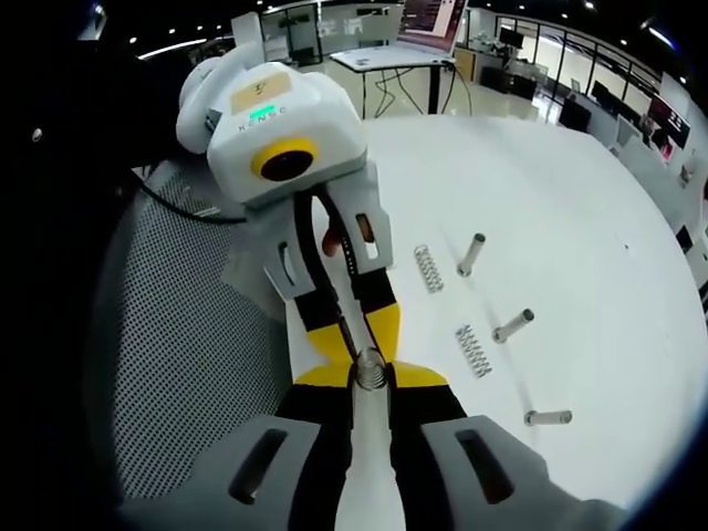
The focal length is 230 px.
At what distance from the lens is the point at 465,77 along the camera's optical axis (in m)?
3.223

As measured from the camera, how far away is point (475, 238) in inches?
7.67

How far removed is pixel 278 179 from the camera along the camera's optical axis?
89 mm

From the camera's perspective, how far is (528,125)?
1.569 feet

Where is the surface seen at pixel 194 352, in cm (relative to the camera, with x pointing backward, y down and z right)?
(-14.7, 7.4, -13.9)

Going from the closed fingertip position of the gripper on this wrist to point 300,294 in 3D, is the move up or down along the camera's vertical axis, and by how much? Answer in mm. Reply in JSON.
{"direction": "up", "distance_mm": 43}

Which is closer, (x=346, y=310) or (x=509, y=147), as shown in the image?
(x=346, y=310)

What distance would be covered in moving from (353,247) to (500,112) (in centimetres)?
340.1

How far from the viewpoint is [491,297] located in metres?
0.221

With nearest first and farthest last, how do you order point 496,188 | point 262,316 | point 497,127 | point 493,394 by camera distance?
point 493,394 → point 262,316 → point 496,188 → point 497,127

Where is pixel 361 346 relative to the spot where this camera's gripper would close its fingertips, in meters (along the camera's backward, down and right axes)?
(-0.083, 0.016, -0.005)

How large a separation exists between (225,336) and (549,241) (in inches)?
16.10

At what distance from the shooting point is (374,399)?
180mm

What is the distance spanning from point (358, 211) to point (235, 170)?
7.5 cm

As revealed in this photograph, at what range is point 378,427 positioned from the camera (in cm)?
16.4

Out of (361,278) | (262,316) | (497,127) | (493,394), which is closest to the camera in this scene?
(361,278)

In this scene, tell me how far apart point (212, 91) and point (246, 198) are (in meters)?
0.057

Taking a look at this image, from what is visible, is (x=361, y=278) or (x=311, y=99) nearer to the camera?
(x=311, y=99)

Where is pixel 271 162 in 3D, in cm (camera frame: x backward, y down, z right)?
(-7.6, -3.7, -3.3)

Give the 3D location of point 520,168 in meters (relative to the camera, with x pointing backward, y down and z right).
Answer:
(-0.352, -0.183, 0.306)

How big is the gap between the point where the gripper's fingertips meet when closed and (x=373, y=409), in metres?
0.081

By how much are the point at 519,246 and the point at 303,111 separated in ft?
0.961

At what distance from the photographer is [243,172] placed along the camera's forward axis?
0.260ft

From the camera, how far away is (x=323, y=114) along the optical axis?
0.228ft

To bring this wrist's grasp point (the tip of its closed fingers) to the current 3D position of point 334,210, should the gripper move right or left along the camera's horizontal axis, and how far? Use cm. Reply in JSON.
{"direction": "left", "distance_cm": 2.1}

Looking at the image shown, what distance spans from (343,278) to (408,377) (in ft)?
0.551
